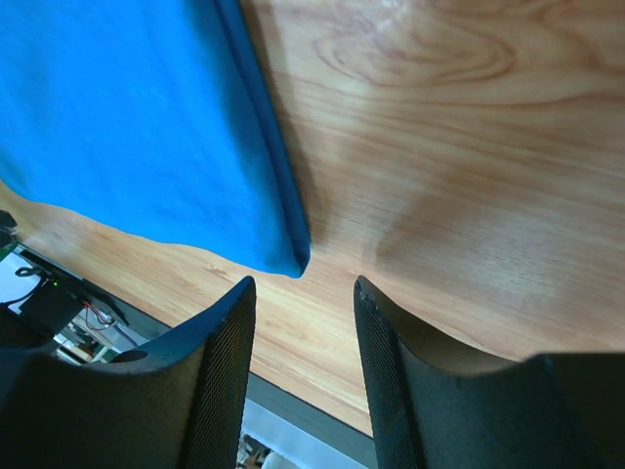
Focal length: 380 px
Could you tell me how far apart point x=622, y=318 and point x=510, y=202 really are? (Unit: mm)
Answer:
about 51 millimeters
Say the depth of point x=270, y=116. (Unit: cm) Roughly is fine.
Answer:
about 12 centimeters
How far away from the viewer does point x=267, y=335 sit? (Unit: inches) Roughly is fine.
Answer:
about 11 inches
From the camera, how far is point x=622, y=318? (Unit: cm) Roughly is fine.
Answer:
about 11 centimeters
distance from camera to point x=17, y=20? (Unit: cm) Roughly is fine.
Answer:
about 13 centimeters
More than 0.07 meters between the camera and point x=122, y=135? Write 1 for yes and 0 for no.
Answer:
1
